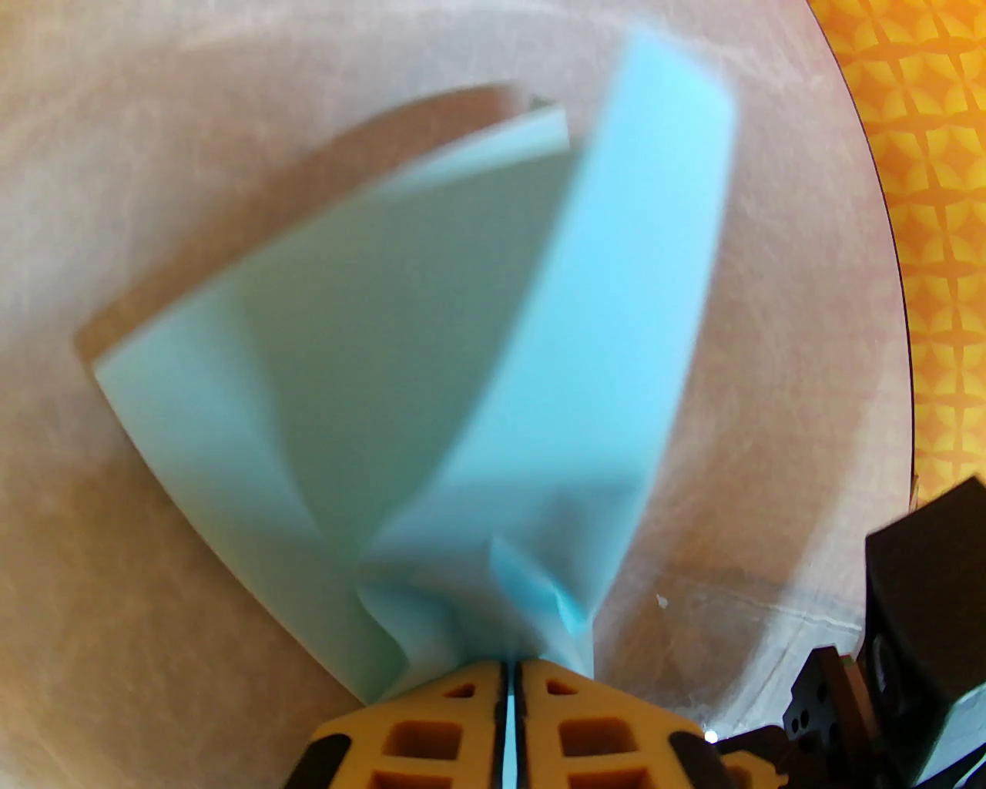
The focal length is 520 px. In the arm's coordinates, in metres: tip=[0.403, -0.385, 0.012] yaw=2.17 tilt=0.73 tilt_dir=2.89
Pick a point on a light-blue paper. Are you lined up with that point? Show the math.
Light-blue paper: at (477, 347)
Spot straight below the gripper: (467, 651)
Gap right in the picture ≈ -0.002 m
Gap up in the picture ≈ 0.056 m
Picture right, in the arm's axes = (cos(yaw), sin(yaw)) = (cos(2.17), sin(2.17)) = (-0.564, 0.826)
Picture up, in the arm's axes = (-sin(yaw), cos(yaw)) = (-0.826, -0.564)
Move = gap right × picture right + gap up × picture up = -0.002 × (-0.564, 0.826) + 0.056 × (-0.826, -0.564) = (-0.045, -0.033) m
New position = tip + move = (0.403, -0.385) + (-0.045, -0.033) = (0.358, -0.418) m
Distance to move = √((-0.045)² + (-0.033)²) = 0.056 m
Lined up (within 0.02 m)? 0.056 ≥ 0.02, so no
